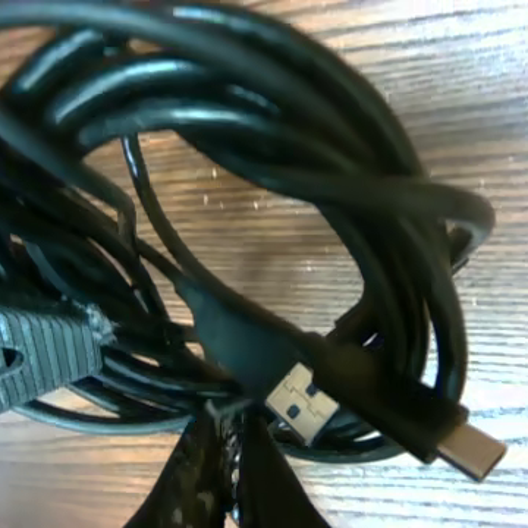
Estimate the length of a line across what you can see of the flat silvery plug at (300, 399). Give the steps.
Physical size ≈ 1.2 cm
Opposite edges: (280, 380), (324, 422)
Size in the image = √((324 − 280)² + (422 − 380)²) = 61 px
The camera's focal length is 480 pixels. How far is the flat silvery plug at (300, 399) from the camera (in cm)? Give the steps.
Depth = focal length × physical size ÷ size in the image = 480 × 1.2 ÷ 61 = 9.4 cm
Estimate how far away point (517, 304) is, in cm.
14.6
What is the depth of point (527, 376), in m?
0.15
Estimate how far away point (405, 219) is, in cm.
6.7
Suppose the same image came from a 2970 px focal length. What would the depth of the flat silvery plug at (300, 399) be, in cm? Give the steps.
Depth = focal length × physical size ÷ size in the image = 2970 × 1.2 ÷ 61 = 58.4 cm
